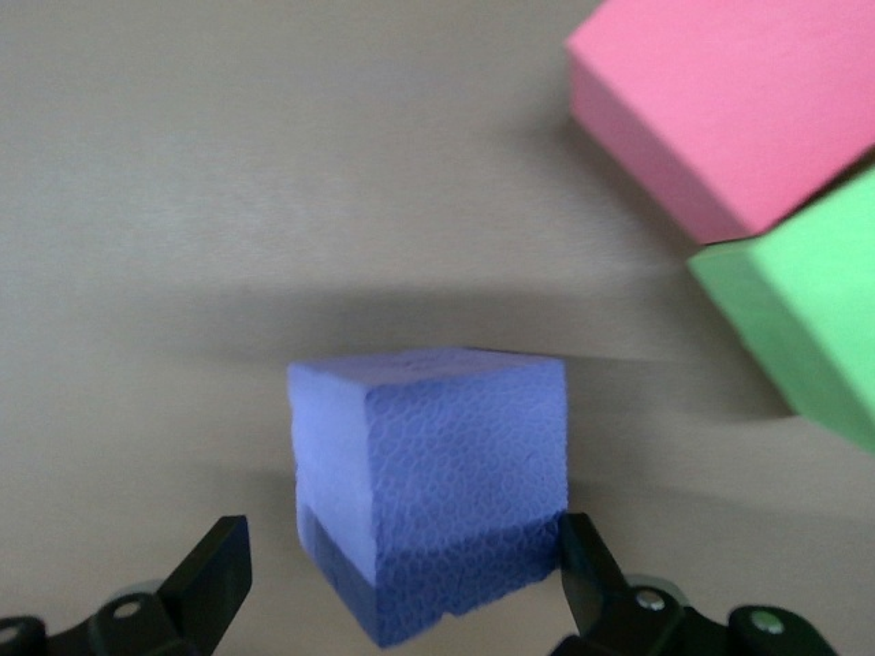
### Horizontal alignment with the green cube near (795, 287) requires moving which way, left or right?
right

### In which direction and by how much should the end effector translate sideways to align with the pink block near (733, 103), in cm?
right by 7.1 cm

